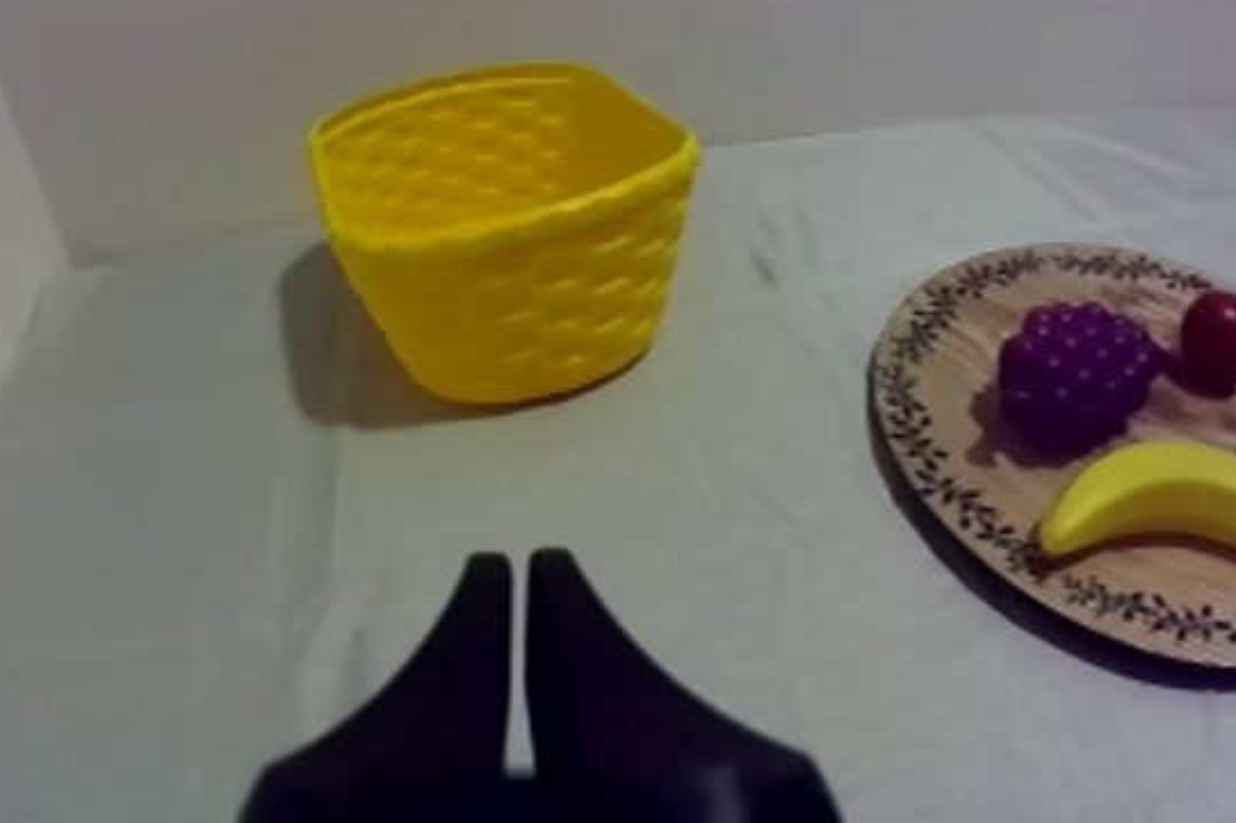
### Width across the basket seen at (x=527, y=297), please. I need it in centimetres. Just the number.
17.3

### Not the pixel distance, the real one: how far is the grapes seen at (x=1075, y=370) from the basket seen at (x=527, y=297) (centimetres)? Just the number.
26.1

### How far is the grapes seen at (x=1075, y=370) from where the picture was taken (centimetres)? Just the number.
33.9

